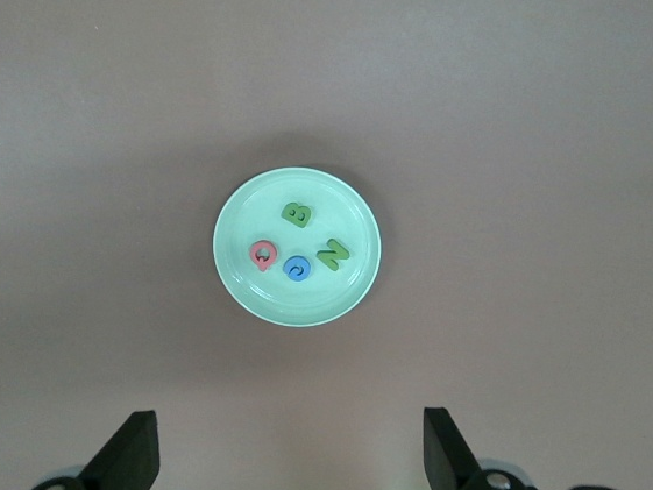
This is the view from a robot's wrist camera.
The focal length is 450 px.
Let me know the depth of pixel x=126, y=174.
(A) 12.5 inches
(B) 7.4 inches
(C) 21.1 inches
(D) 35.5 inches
(C)
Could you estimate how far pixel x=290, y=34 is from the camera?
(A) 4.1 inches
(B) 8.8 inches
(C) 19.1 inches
(C)
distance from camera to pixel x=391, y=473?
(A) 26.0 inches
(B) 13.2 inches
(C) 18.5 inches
(A)
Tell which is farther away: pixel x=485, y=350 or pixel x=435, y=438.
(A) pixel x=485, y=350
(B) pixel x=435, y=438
(A)
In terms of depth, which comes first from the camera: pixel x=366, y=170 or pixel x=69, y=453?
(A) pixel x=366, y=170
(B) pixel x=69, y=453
(A)
